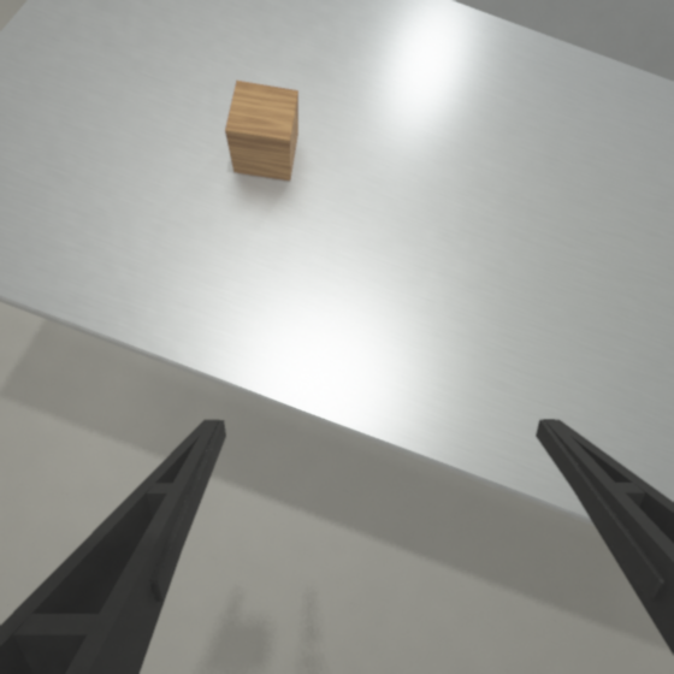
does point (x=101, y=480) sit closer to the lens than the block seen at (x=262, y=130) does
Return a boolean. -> false
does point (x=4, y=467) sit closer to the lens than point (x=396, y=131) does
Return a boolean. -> false
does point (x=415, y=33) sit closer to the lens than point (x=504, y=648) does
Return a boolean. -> true
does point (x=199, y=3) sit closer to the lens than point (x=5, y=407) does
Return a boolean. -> true
